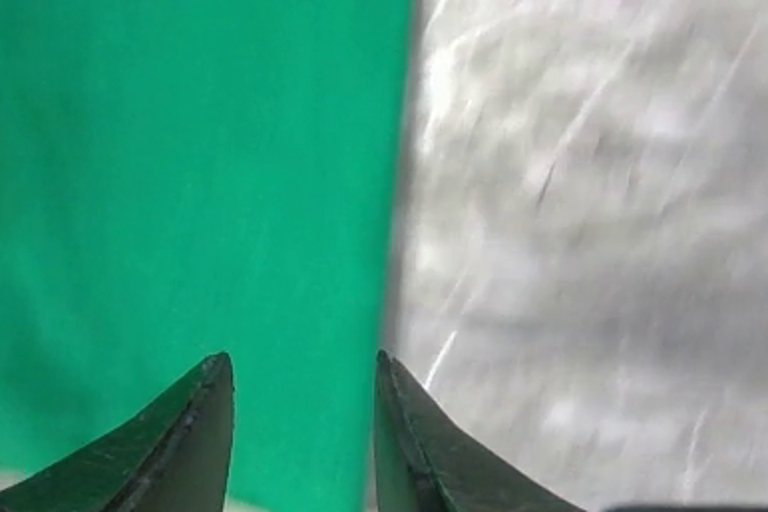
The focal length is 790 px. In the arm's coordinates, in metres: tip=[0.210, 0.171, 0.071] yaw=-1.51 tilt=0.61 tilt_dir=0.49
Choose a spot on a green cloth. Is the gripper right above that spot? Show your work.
Green cloth: pixel (70, 58)
Spot straight below the gripper: (375, 278)
Offset right in the picture ≈ -0.084 m
Offset up in the picture ≈ 0.054 m
Picture right, in the arm's axes = (cos(yaw), sin(yaw)) = (cos(-1.51), sin(-1.51)) = (0.061, -0.998)
Picture up, in the arm's axes = (-sin(yaw), cos(yaw)) = (0.998, 0.061)
Move = offset right × picture right + offset up × picture up = -0.084 × (0.061, -0.998) + 0.054 × (0.998, 0.061) = (0.049, 0.087) m
Goal = tip + move = (0.210, 0.171) + (0.049, 0.087) = (0.259, 0.258) m
Distance to move = √(0.049² + 0.087²) = 0.100 m
Lined up (within 0.02 m)? 0.100 ≥ 0.02, so no
